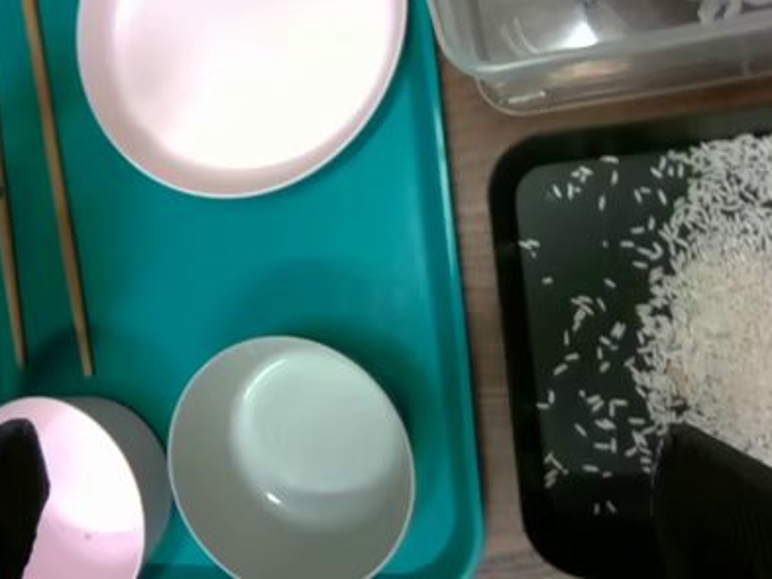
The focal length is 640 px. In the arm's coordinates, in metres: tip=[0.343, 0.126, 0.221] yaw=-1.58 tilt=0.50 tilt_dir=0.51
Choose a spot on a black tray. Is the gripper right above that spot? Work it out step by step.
Black tray: at (598, 546)
Where the gripper would land: (467, 298)
Gap right in the image ~ 0.061 m
Gap up in the image ~ -0.114 m
Image right, in the arm's axes = (cos(yaw), sin(yaw)) = (cos(-1.58), sin(-1.58)) = (-0.009, -1.000)
Image up, in the arm's axes = (-sin(yaw), cos(yaw)) = (1.000, -0.009)
Move = gap right * image right + gap up * image up = 0.061 * (-0.009, -1.000) + (-0.114) * (1.000, -0.009) = (-0.115, -0.060) m
Target = tip + move = (0.343, 0.126) + (-0.115, -0.060) = (0.228, 0.066) m
Length of the move = sqrt((-0.115)**2 + (-0.060)**2) = 0.130 m
Lined up (within 0.02 m)? 0.130 >= 0.02, so no
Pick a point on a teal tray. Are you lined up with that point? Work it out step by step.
Teal tray: at (319, 262)
Where the gripper would land: (467, 298)
Gap right in the image ~ -0.078 m
Gap up in the image ~ 0.015 m
Image right, in the arm's axes = (cos(yaw), sin(yaw)) = (cos(-1.58), sin(-1.58)) = (-0.009, -1.000)
Image up, in the arm's axes = (-sin(yaw), cos(yaw)) = (1.000, -0.009)
Move = gap right * image right + gap up * image up = -0.078 * (-0.009, -1.000) + 0.015 * (1.000, -0.009) = (0.016, 0.078) m
Target = tip + move = (0.343, 0.126) + (0.016, 0.078) = (0.359, 0.204) m
Length of the move = sqrt(0.016**2 + 0.078**2) = 0.080 m
Lined up (within 0.02 m)? 0.080 >= 0.02, so no
